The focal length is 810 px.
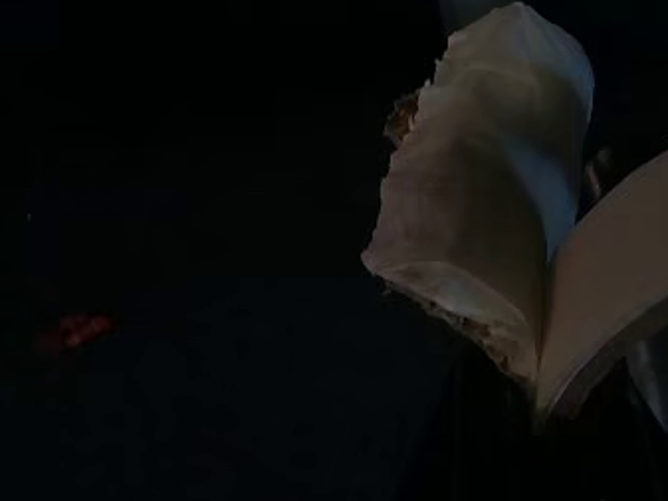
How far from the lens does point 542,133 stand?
0.104 metres

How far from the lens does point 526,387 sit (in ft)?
0.261

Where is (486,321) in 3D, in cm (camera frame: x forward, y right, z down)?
(8.2, 1.6, 0.7)

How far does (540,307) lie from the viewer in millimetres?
84

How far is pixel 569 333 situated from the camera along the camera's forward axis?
0.249 ft

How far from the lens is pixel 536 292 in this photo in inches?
3.32

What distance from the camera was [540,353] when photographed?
0.081 meters

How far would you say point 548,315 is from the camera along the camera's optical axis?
0.082m

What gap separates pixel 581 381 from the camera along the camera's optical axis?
0.074m

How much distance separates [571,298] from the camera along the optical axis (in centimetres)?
7.9

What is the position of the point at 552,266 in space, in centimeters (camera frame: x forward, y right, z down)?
(8.7, 2.4, 0.2)
